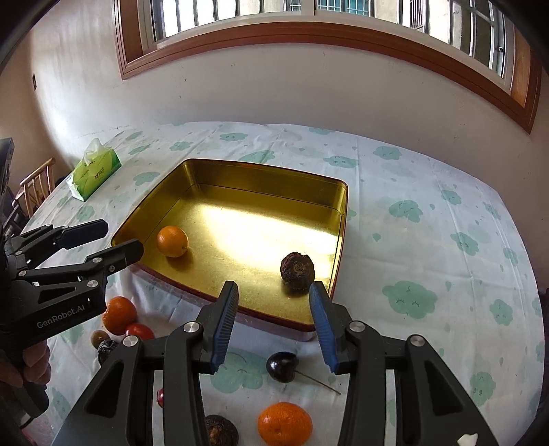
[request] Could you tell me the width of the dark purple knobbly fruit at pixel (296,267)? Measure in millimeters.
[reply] 33 millimeters
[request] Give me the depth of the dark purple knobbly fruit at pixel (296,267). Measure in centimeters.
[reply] 20 centimeters
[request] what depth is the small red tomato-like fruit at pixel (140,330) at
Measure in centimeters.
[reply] 15 centimeters
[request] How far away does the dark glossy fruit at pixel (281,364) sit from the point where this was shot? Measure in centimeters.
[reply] 14 centimeters
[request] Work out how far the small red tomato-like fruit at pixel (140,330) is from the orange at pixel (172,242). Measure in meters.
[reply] 0.10 meters
